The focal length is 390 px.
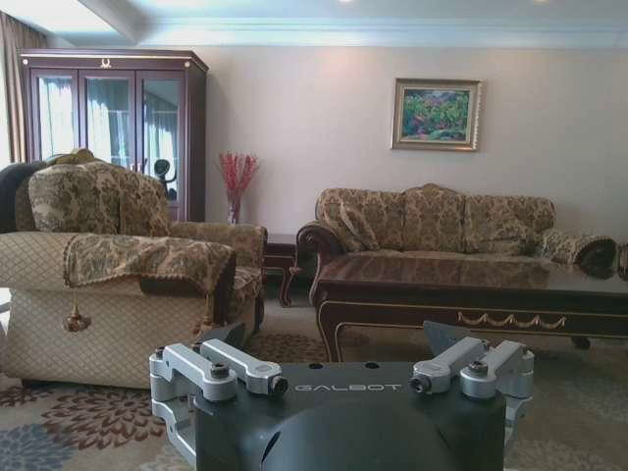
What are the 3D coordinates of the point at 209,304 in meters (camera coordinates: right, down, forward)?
(-0.425, 0.257, 1.549)

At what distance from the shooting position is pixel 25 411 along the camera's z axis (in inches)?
57.64

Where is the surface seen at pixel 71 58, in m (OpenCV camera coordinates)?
(-2.129, -1.588, 3.342)

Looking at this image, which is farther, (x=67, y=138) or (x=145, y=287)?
(x=67, y=138)

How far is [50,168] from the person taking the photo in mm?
1559

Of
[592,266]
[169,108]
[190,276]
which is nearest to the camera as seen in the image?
[190,276]

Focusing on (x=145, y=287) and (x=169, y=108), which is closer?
(x=145, y=287)

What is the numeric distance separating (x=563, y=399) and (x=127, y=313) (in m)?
1.910

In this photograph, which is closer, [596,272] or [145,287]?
[145,287]

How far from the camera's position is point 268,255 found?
2.983m

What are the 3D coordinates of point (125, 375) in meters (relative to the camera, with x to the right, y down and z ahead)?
(-0.772, 0.546, 1.558)

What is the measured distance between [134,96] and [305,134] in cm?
154.0

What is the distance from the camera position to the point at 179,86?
10.935 ft

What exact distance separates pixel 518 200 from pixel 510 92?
103.2cm

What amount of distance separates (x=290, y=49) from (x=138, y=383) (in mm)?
3200

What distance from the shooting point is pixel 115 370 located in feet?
5.115

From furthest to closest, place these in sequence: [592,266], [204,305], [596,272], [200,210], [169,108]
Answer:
[200,210] > [169,108] > [592,266] > [596,272] > [204,305]

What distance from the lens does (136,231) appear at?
1.876m

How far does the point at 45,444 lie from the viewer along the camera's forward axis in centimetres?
128.2

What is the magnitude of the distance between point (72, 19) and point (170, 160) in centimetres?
142.8

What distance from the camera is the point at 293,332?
2.477m

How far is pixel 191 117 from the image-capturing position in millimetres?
3402

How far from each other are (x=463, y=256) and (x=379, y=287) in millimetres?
1728
